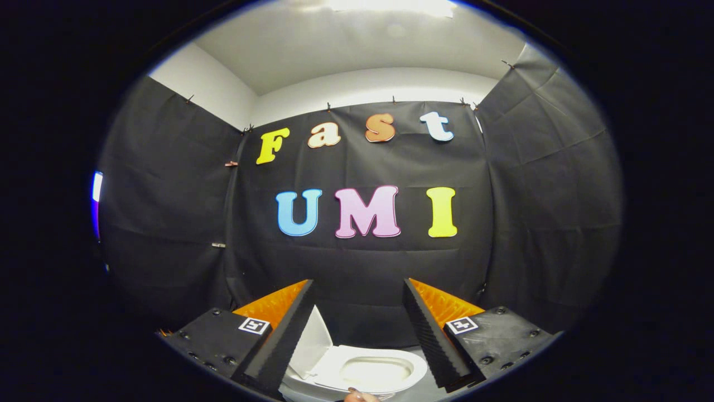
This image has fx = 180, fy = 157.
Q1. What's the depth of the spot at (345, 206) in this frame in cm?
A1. About 103 cm from the camera.

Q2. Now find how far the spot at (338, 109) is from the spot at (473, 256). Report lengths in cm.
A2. About 156 cm.

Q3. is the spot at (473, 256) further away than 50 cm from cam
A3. yes

